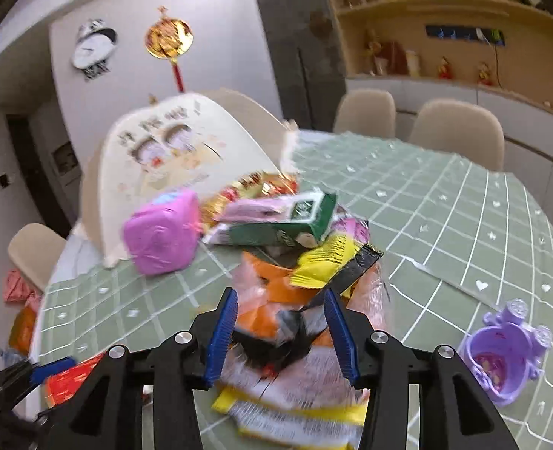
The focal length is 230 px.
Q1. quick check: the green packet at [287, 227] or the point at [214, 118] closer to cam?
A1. The green packet at [287, 227].

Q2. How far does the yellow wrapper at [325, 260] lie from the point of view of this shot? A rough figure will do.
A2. 180 mm.

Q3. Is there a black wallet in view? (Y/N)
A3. N.

